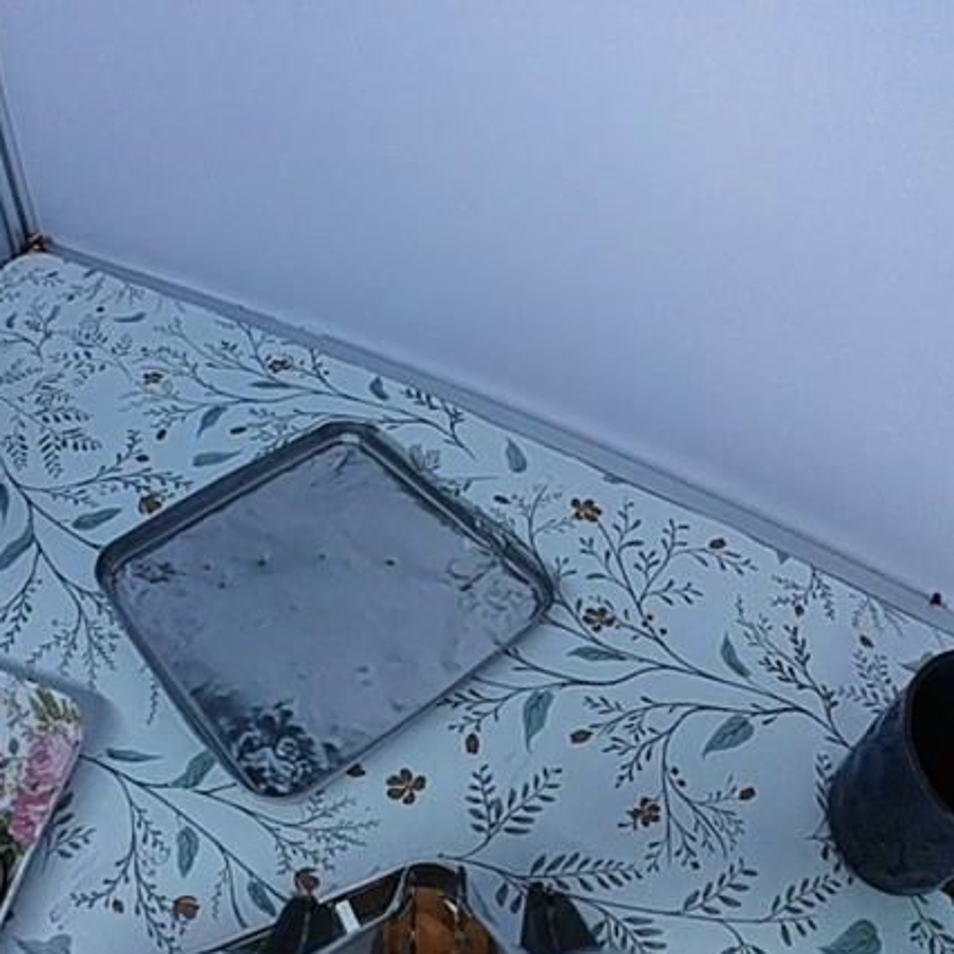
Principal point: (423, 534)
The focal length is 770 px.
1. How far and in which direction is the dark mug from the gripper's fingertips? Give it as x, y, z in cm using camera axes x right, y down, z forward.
(19.1, 6.7, 15.1)
